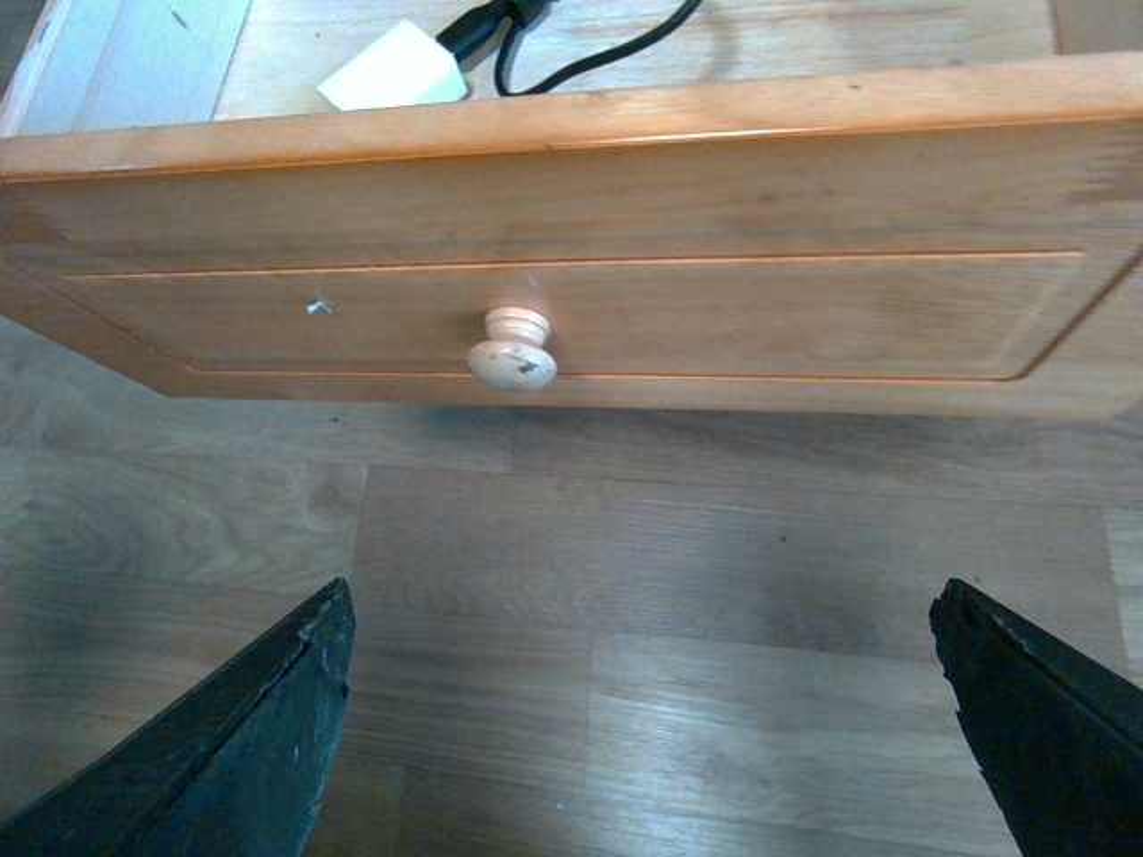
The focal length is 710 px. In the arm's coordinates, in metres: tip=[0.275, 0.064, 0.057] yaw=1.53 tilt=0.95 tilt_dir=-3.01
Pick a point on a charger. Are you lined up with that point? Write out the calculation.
Charger: pixel (395, 72)
Going straight down, the gripper lands at: (721, 708)
Error right in the image ≈ -0.100 m
Error up in the image ≈ 0.219 m
Image right, in the arm's axes = (cos(yaw), sin(yaw)) = (cos(1.53), sin(1.53)) = (0.041, 0.999)
Image up, in the arm's axes = (-sin(yaw), cos(yaw)) = (-0.999, 0.041)
Move = error right × image right + error up × image up = -0.100 × (0.041, 0.999) + 0.219 × (-0.999, 0.041) = (-0.223, -0.091) m
Target = tip + move = (0.275, 0.064) + (-0.223, -0.091) = (0.052, -0.027) m
Distance to move = √((-0.223)² + (-0.091)²) = 0.241 m
Lined up (within 0.02 m)? 0.241 ≥ 0.02, so no
